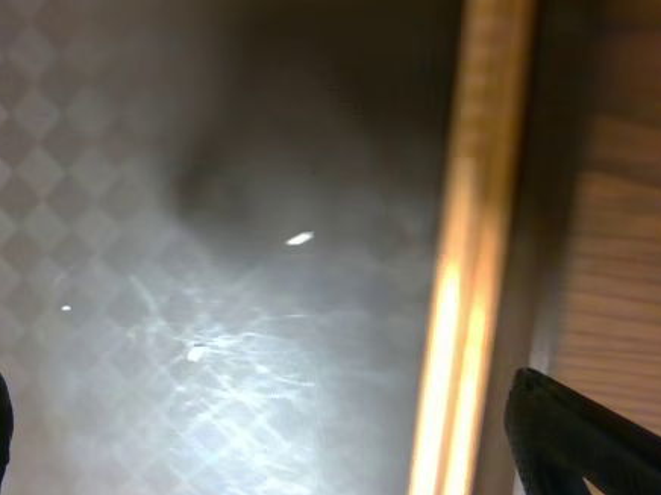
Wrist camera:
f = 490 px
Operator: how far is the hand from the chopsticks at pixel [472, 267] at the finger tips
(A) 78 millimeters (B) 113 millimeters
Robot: A
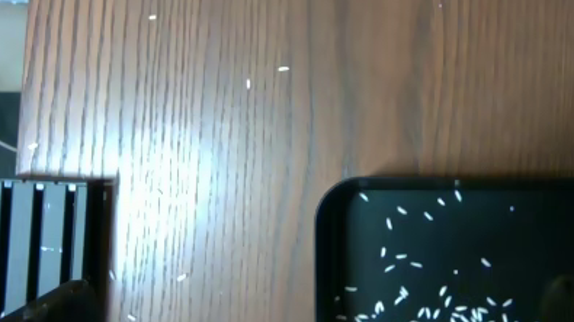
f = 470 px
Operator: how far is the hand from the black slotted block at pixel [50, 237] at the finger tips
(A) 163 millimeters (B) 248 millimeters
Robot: B
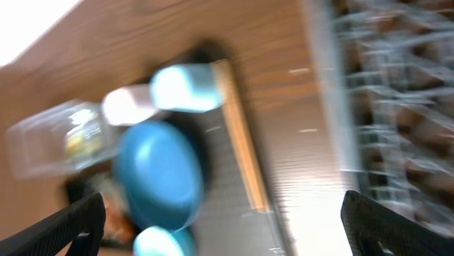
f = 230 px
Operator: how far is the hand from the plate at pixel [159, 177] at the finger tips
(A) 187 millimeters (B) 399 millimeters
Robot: B
